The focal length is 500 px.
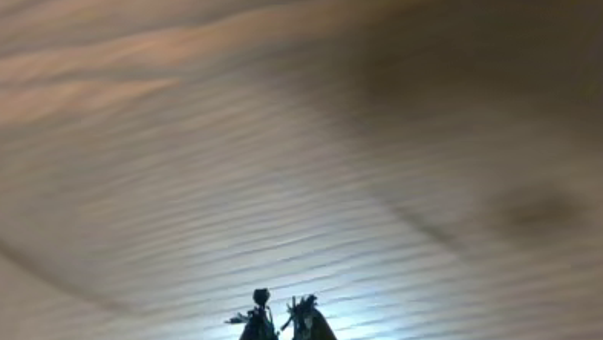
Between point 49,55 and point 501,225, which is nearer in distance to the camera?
point 501,225

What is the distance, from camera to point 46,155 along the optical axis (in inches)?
8.45

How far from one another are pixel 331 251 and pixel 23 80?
155 millimetres

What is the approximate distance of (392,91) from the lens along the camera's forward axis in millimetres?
196

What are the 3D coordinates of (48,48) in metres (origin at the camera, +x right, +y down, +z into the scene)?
(-0.112, -0.054, 0.213)

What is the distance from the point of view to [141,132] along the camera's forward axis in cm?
20.9

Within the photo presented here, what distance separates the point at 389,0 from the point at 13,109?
169 mm

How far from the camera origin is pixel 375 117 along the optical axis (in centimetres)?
19.7

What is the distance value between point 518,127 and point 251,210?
107 mm

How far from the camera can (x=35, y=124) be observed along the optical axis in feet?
0.704

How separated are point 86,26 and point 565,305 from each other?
0.224 m

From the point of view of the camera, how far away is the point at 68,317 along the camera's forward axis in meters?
0.216

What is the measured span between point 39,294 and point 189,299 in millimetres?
72

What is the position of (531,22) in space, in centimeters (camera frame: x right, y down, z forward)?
(8.5, -5.5, 18.9)

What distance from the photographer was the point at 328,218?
0.657 feet

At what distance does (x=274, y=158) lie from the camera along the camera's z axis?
0.663 ft

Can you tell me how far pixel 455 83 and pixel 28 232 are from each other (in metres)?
0.193

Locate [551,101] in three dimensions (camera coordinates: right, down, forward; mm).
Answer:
(92, -25, 189)

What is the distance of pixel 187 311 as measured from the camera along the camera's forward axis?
20.9 centimetres

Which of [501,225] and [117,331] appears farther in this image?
[117,331]
